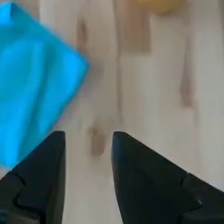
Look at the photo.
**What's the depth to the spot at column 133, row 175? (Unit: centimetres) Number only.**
8.8

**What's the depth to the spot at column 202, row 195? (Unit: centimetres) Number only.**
6.9

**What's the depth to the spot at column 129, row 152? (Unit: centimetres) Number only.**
9.2

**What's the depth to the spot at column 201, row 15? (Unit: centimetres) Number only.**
39.9

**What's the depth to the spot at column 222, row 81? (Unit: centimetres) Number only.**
39.2

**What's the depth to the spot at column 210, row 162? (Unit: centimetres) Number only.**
37.7

